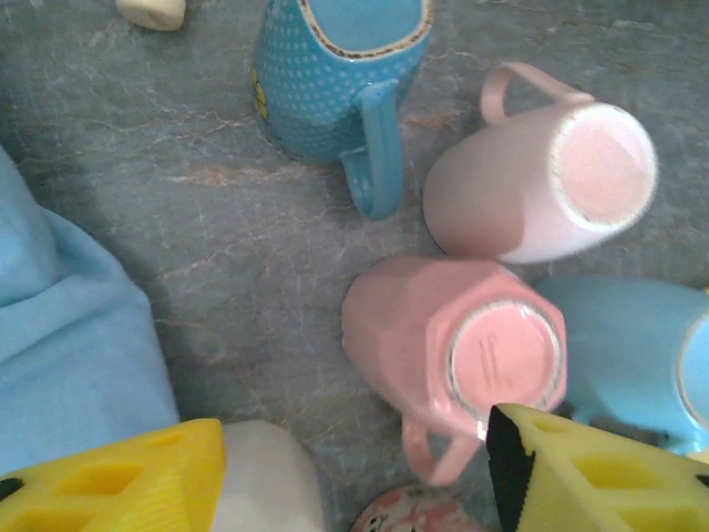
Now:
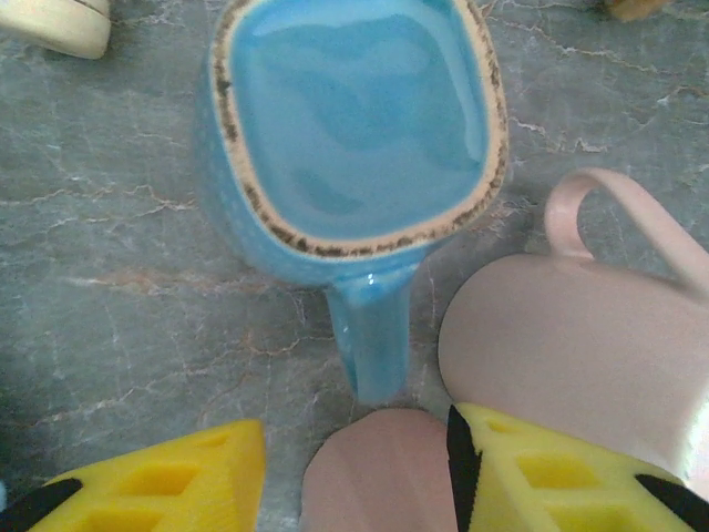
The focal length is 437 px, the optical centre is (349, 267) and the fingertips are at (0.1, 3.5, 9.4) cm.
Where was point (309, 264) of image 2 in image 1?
[343, 69]
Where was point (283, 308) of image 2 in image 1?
[312, 189]
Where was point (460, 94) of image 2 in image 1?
out of view
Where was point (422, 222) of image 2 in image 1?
[395, 41]
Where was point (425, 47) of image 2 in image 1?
out of view
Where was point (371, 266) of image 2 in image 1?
[373, 75]
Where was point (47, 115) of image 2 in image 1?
[145, 71]
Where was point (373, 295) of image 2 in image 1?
[377, 97]
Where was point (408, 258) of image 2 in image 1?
[391, 71]
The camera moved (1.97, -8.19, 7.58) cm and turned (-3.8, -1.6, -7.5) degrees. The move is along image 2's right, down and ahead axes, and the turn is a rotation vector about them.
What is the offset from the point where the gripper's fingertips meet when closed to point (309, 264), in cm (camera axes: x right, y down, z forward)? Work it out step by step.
Same point in image 1: (343, 69)
Lens distortion: small
Without the rotation = (343, 69) rotated by (3.8, 1.6, 7.5) degrees = (384, 35)
Parallax in y = 35 - 264 = -229 px
Pixels from centre = 35 - 267 = -232 px
Depth = (focal length * move down - pixels from centre * move ahead) / parallax = (437 * (-8.19) - (-232) * 7.58) / (-229) = (-3579.03 - (-1758.56)) / (-229) = -1820.47 / (-229) = 7.9 cm
Right of the camera = (x - centre x) * depth / focal length = (309 - 349) * 7.9 / 437 = -0.7 cm
Down from the camera = (y - centre y) * depth / focal length = (264 - 267) * 7.9 / 437 = -0.1 cm
From the fingertips = (right, down, depth) - fingertips = (-0.7, -0.1, 7.9) - (0.1, 3.5, 9.4) = (-0.8, -3.6, -1.5) cm
If I closed now, would that point be between the fingertips? no
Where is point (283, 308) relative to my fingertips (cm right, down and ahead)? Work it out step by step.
Same point in image 1: (312, 189)
Lens distortion: small
Without the rotation = (312, 189) rotated by (3.8, 1.6, 7.5) degrees = (336, 155)
Parallax in y = 155 - 308 = -153 px
Pixels from centre = 155 - 267 = -112 px
Depth = (focal length * move down - pixels from centre * move ahead) / parallax = (437 * (-8.19) - (-112) * 7.58) / (-153) = (-3579.03 - (-848.96)) / (-153) = -2730.07 / (-153) = 17.8 cm
Right of the camera = (x - centre x) * depth / focal length = (283 - 349) * 17.8 / 437 = -2.7 cm
Down from the camera = (y - centre y) * depth / focal length = (308 - 267) * 17.8 / 437 = 1.7 cm
From the fingertips = (right, down, depth) - fingertips = (-2.7, 1.7, 17.8) - (0.1, 3.5, 9.4) = (-2.8, -1.8, 8.4) cm
If I closed now, would that point be between the fingertips? no
